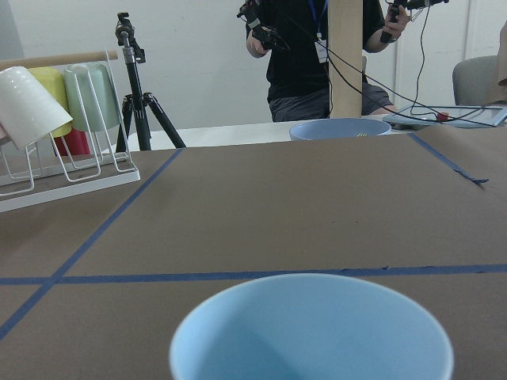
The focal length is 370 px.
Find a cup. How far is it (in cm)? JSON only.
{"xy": [32, 114], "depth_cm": 43.6}
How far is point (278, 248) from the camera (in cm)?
32.1
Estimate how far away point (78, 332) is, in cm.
24.5
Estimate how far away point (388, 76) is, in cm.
233.4
